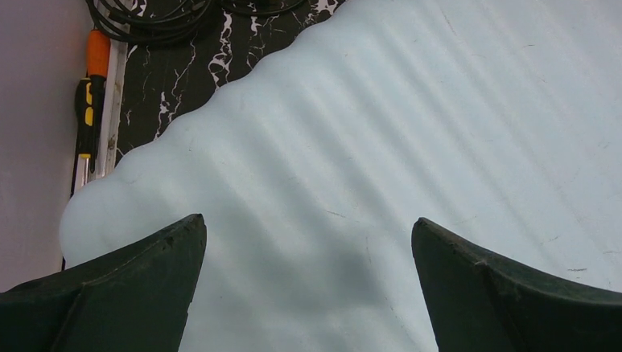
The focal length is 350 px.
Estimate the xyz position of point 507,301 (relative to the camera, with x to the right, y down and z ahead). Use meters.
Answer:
(0.044, 0.028, 0.076)

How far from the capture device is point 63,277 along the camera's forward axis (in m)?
0.080

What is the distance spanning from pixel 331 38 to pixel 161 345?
0.164 meters

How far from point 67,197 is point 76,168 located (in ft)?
0.125

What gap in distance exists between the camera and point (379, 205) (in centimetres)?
18.0

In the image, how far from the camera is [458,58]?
7.72 inches

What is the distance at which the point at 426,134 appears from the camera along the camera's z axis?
0.188 metres

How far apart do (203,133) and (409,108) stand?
110 mm

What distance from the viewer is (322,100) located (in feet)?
0.603

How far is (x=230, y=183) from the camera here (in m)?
0.176

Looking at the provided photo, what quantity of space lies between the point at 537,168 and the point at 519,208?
0.026 m

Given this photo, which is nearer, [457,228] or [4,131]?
[457,228]

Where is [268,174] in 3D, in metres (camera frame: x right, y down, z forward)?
(-0.022, -0.001, 0.178)

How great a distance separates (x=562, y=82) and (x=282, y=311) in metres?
0.207

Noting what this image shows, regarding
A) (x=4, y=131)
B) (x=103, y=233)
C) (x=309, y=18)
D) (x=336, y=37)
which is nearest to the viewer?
(x=103, y=233)

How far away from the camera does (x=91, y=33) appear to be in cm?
43.8

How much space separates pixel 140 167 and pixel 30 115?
283 mm

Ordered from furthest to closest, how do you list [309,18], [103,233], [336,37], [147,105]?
1. [309,18]
2. [147,105]
3. [336,37]
4. [103,233]

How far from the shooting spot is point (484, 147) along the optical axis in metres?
0.191

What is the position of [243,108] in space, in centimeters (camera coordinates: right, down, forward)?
(-3.5, -3.5, 18.3)

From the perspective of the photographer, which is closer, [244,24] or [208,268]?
[208,268]

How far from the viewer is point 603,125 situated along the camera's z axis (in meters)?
0.202
